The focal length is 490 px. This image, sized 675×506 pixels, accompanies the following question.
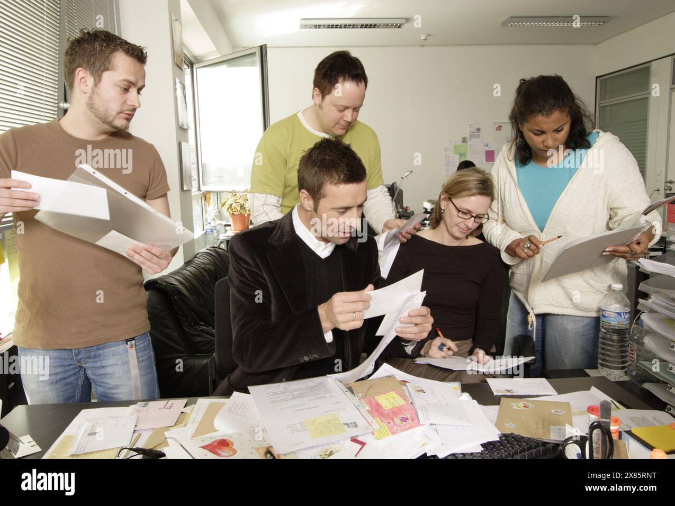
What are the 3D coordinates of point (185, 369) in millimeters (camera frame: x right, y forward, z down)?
(-771, 2467, 590)

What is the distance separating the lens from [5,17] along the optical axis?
78.4 inches

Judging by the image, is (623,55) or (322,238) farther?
(623,55)

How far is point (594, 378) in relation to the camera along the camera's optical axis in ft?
4.69

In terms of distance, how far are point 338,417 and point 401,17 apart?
520cm

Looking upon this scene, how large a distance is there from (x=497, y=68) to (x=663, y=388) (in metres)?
6.23

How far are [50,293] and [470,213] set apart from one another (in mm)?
1548

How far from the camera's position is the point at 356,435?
104 centimetres

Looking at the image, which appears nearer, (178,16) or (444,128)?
(178,16)

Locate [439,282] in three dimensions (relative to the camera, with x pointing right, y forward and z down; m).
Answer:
(0.42, 2.02, 0.12)

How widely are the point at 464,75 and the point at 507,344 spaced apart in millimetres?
5564

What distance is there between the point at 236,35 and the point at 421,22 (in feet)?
7.47

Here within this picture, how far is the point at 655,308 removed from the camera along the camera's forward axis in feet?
4.51

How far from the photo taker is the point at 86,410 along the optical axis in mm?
1259

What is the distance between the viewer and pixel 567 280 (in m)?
1.80

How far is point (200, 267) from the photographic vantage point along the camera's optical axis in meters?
3.06

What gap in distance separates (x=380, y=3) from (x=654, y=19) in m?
3.31

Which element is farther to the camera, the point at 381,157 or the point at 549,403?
the point at 381,157

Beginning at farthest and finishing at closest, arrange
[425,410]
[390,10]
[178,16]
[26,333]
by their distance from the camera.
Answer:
[390,10] → [178,16] → [26,333] → [425,410]

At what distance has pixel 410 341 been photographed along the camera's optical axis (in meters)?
1.73

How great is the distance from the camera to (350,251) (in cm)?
162

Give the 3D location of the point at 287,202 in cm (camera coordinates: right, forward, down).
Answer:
(-21, 201, -21)

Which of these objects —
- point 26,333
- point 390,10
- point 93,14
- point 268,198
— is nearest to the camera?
point 26,333
